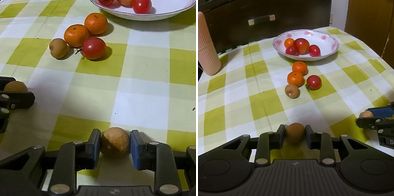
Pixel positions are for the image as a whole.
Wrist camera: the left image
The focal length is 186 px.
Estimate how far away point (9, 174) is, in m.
0.060
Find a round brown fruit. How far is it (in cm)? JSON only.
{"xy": [115, 142], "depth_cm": 13.5}
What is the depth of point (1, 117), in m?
0.122
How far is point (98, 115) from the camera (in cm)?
18.9
